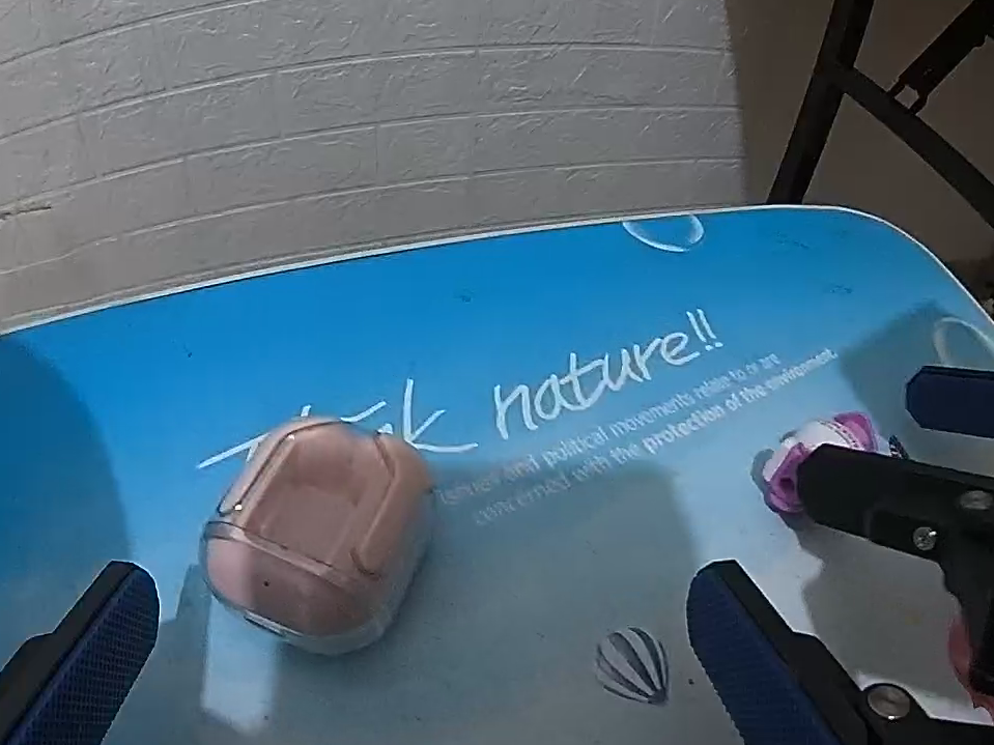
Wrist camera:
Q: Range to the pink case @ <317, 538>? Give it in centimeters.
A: 11.4 centimeters
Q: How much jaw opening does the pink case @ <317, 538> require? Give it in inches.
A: 1.6 inches
